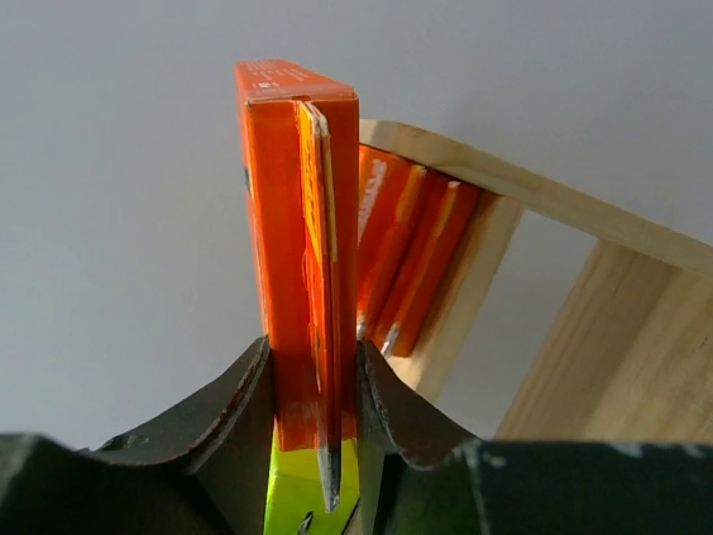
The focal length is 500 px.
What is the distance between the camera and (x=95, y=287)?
50.4 centimetres

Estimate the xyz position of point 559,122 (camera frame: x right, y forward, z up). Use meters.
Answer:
(0.199, 0.498, 0.142)

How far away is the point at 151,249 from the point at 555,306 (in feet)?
1.48

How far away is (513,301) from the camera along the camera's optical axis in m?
0.58

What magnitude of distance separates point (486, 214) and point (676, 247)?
0.10 m

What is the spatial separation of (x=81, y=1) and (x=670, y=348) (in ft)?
1.78

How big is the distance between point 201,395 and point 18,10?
18.56 inches

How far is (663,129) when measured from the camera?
516 mm

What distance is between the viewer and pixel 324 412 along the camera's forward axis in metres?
0.13

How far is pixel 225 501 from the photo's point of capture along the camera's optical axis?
0.227 feet

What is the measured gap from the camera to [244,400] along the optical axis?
0.09m

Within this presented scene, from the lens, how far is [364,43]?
0.45 m

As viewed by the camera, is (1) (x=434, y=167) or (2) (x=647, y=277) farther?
(2) (x=647, y=277)

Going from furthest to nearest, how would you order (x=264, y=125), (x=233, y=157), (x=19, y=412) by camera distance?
(x=19, y=412) > (x=233, y=157) > (x=264, y=125)

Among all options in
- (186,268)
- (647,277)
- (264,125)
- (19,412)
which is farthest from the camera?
(19,412)

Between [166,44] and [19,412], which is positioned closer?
[166,44]

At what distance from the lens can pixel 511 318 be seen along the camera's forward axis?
0.58 metres

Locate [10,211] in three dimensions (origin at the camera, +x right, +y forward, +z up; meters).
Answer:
(-0.334, 0.465, 0.054)

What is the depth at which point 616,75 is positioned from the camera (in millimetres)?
485

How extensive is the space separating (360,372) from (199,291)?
0.44m

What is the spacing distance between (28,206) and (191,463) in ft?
1.67

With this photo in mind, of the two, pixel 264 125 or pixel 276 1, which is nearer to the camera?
pixel 264 125

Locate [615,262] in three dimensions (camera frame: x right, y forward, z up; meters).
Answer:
(0.228, 0.446, 0.004)
